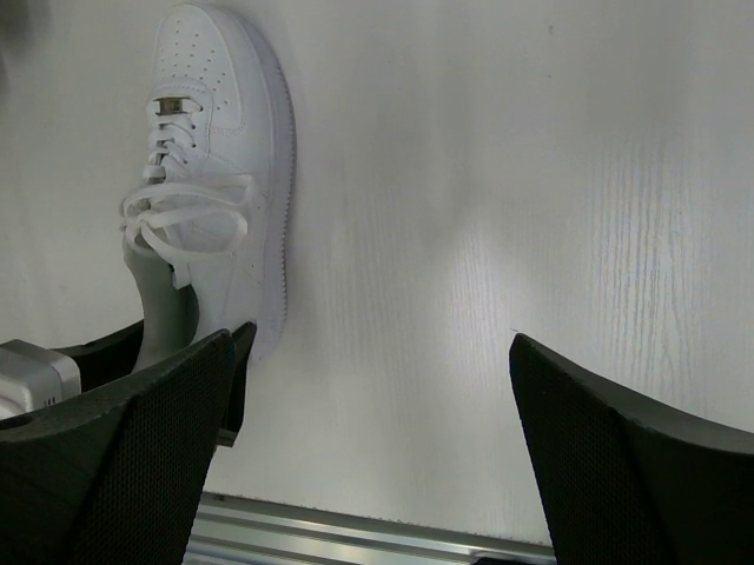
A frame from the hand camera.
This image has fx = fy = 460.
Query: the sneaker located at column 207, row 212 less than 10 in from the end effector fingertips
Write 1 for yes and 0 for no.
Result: 1
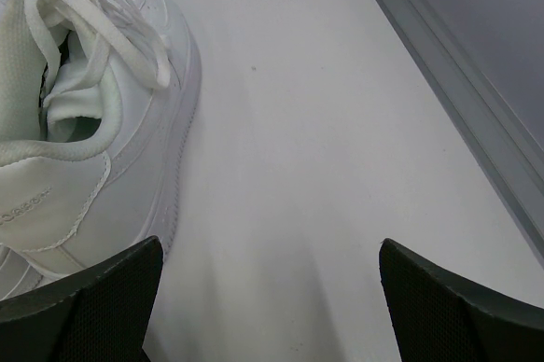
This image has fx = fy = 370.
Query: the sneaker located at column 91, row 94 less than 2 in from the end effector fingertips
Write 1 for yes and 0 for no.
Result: 0
